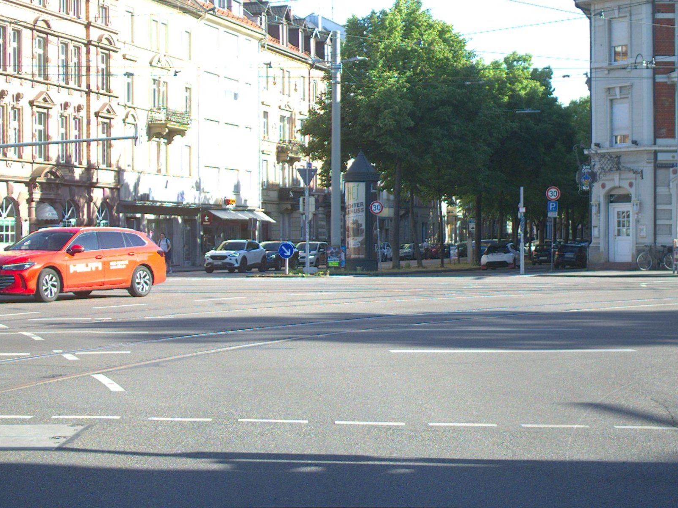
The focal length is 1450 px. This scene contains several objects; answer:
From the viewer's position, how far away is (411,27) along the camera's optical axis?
6813 centimetres

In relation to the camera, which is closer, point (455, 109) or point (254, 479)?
point (254, 479)

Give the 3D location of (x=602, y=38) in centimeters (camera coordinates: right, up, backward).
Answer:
(1084, 879, -5967)

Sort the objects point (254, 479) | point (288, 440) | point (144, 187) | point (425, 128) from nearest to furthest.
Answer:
point (254, 479), point (288, 440), point (425, 128), point (144, 187)

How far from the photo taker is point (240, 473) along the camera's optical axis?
8742mm

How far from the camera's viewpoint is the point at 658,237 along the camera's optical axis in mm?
57674

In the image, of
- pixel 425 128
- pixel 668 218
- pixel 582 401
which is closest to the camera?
pixel 582 401

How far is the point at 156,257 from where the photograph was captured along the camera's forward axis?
30284 millimetres

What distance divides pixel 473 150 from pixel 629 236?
12629 millimetres

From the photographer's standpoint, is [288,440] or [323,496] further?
[288,440]

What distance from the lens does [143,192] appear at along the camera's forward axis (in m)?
77.6

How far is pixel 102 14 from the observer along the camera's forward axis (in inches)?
2893

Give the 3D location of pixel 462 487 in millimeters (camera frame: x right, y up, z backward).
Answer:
(710, -1336, -8381)

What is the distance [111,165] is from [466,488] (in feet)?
220

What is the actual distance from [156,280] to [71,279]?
103 inches

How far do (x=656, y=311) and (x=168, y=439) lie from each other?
1582 centimetres

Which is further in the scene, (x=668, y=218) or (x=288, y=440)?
(x=668, y=218)

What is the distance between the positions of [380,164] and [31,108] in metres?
16.4

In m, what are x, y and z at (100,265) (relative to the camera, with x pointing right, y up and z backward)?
(-4.74, -0.22, -28.81)

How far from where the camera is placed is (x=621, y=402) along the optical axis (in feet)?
41.1

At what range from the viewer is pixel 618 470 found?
9113 millimetres

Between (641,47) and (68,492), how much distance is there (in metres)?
52.7

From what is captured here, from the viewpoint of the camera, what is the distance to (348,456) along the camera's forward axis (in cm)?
930
